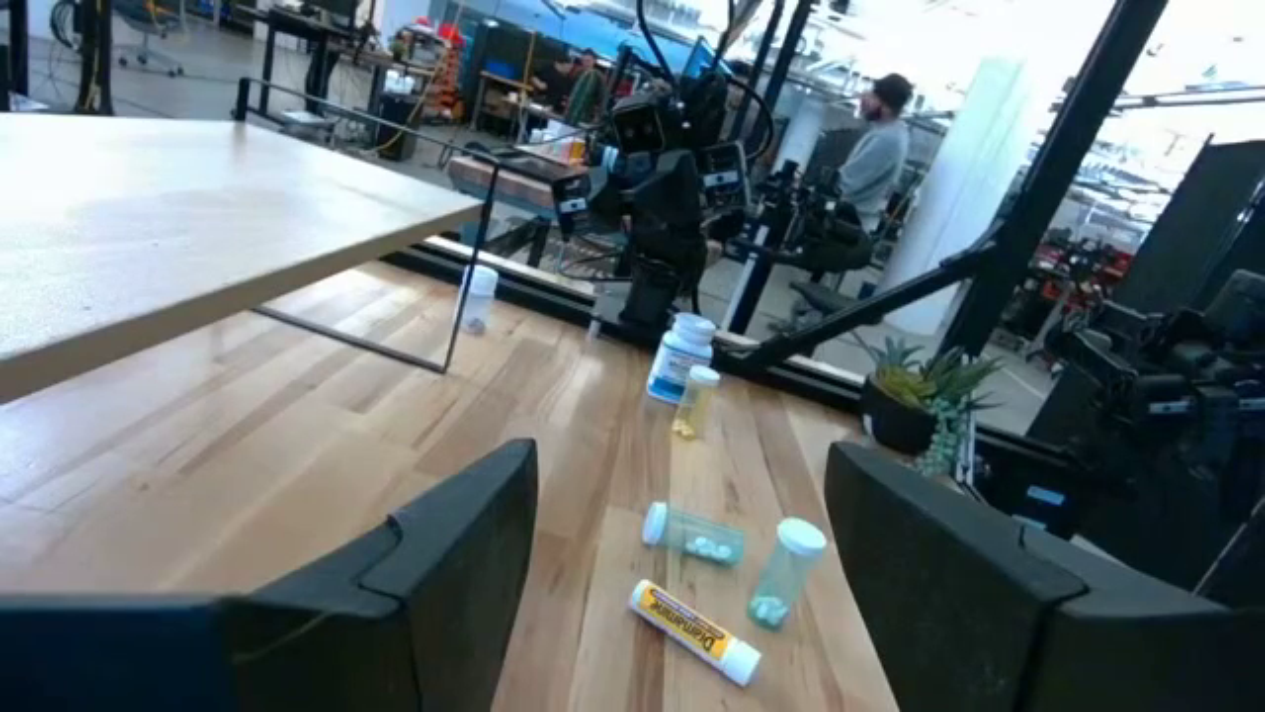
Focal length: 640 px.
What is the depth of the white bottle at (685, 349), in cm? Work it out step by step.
True size ≈ 8.7 cm
Endpoints: (667, 400), (698, 316)
Apparent size = √((698 - 667)² + (400 - 316)²) = 90 px
Depth = focal length · true size / apparent size = 640 · 8.7 / 90 = 61.9 cm
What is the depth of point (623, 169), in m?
0.632
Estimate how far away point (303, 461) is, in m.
0.376
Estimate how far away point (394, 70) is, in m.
3.559
